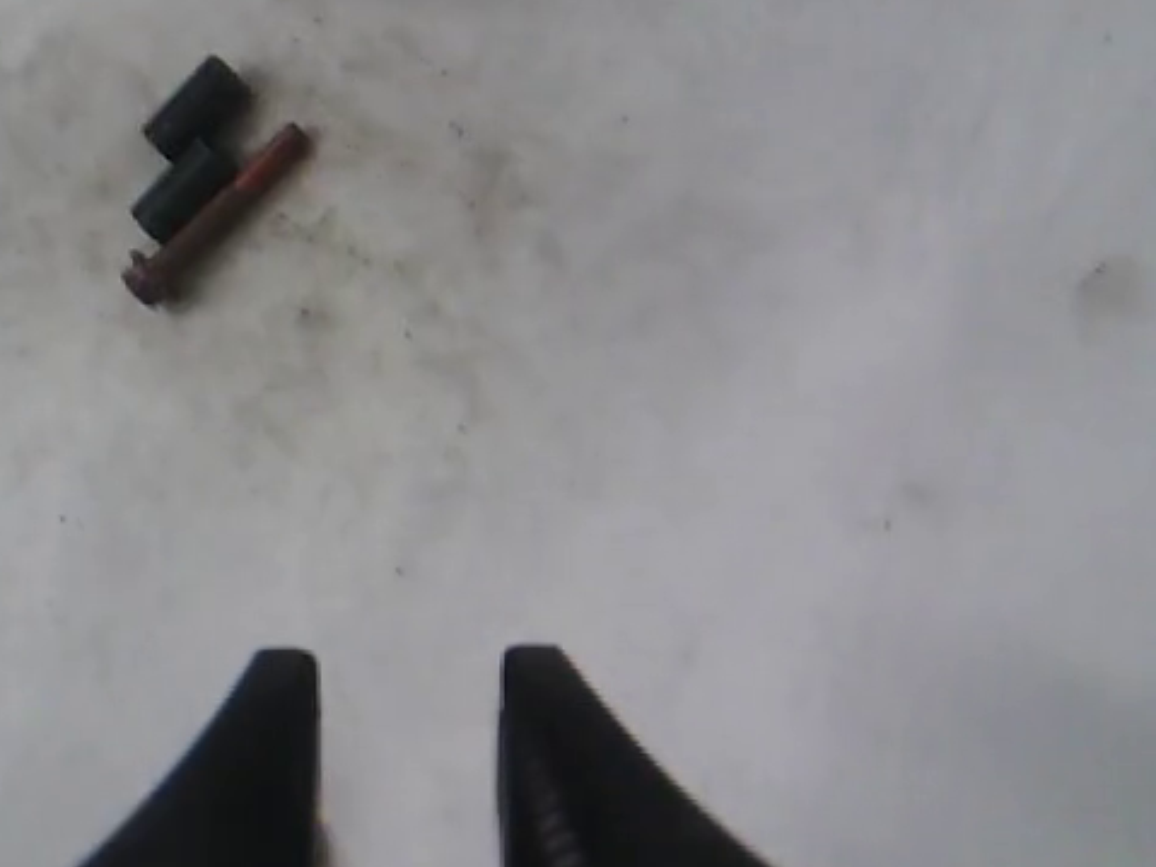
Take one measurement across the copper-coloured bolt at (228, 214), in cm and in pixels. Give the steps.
Real size ≈ 7.3 cm
Endpoints: (133, 293), (310, 148)
Apparent size = √((310 - 133)² + (293 - 148)²) = 229 px
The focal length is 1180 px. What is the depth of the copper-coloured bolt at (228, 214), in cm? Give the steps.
Depth = focal length · real size / apparent size = 1180 · 7.3 / 229 = 37.6 cm
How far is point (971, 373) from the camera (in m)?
0.291
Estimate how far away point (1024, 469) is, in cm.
28.3
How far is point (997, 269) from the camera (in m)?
0.293
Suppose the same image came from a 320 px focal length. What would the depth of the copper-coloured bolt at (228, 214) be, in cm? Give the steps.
Depth = focal length · real size / apparent size = 320 · 7.3 / 229 = 10.2 cm
